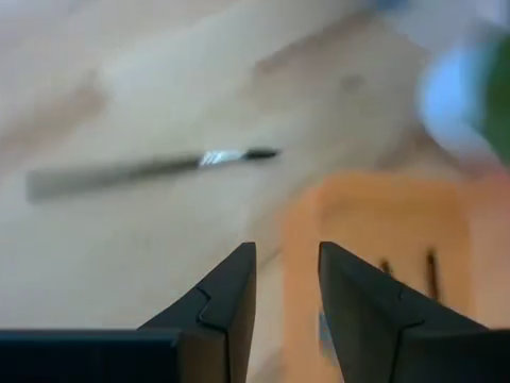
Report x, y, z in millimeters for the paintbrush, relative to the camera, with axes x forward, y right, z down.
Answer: (213, -130, -6)
